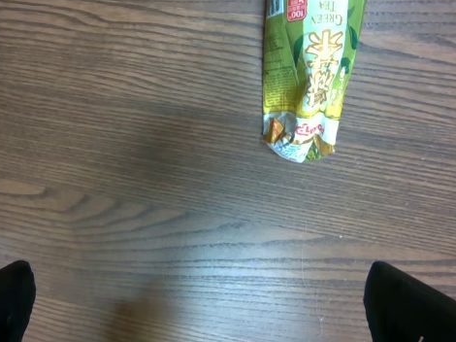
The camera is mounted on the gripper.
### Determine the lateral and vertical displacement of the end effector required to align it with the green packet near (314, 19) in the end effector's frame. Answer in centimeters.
right 7.2, up 7.0

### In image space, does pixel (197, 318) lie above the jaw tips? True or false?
false

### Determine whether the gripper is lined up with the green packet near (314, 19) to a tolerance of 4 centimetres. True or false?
false

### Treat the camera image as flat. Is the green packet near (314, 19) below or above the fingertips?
above

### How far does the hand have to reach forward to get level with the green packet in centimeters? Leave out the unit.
13.6

